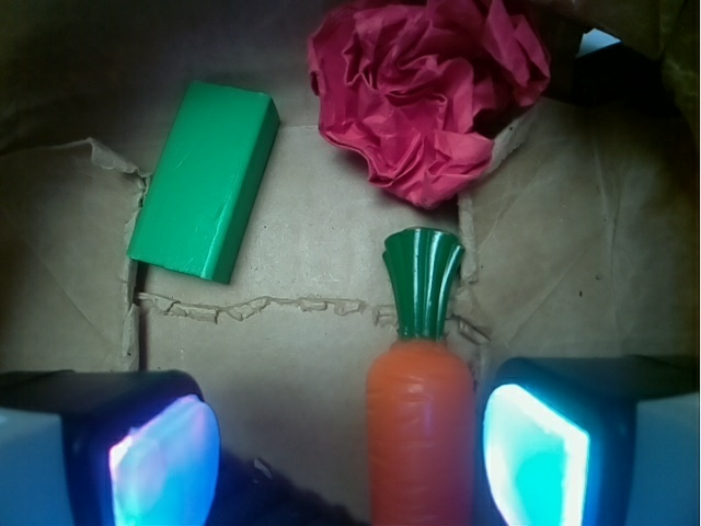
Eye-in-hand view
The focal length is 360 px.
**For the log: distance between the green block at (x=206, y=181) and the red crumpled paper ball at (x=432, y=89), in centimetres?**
6.9 cm

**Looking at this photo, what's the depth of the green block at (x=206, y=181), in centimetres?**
10.8 cm

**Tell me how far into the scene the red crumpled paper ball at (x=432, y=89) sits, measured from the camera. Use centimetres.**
9.2 cm

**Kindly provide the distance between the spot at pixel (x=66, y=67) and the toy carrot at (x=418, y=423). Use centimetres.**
15.6 cm

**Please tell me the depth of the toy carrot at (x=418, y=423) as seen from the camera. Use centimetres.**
8.5 cm

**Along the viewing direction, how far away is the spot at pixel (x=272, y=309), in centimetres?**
11.6 cm

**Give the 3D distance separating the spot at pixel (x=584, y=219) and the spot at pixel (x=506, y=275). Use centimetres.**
3.1 cm

